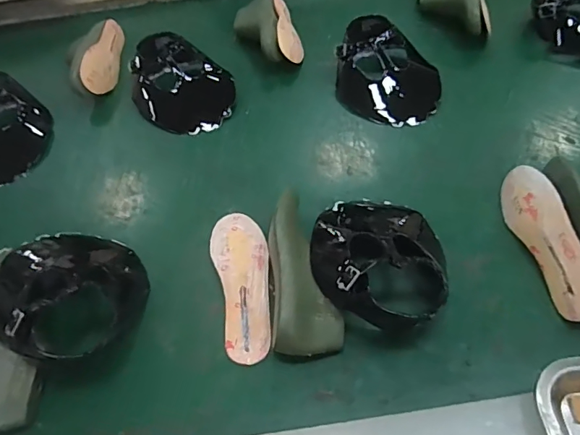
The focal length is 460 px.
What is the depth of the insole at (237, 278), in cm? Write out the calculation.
Edges: (237, 213), (243, 365)
Actual size ~ 17.5 cm
Size in pixels = sqrt((243 - 237)**2 + (365 - 213)**2) = 152 px
Depth = focal length * actual size / size in pixels = 460 * 17.5 / 152 = 53.0 cm
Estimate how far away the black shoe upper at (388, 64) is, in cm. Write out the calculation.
Edges: (385, 17), (385, 125)
Actual size ~ 16.6 cm
Size in pixels = 125 - 17 = 108 px
Depth = focal length * actual size / size in pixels = 460 * 16.6 / 108 = 70.7 cm
